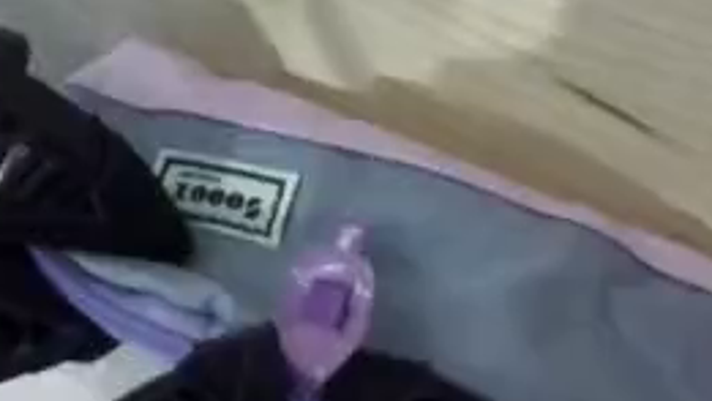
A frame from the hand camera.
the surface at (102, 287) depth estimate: 0.231 m
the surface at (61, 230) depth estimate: 0.224 m
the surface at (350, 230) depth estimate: 0.245 m
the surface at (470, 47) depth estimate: 0.280 m
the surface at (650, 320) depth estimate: 0.246 m
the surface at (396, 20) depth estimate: 0.282 m
